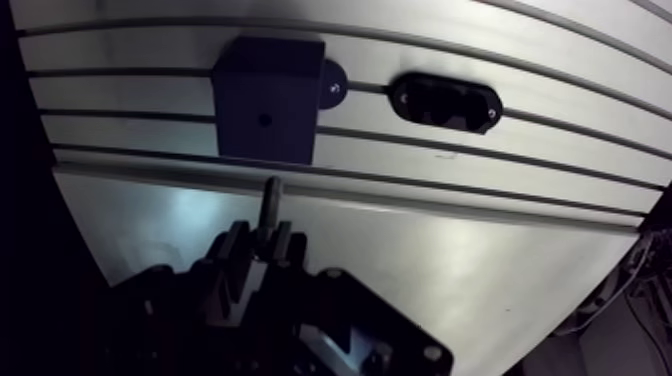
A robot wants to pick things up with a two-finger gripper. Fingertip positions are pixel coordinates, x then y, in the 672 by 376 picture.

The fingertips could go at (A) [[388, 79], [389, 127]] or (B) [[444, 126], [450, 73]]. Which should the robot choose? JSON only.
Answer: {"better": "B", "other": "slips"}

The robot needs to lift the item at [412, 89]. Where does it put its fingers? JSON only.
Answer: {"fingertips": [[447, 132], [471, 69]]}

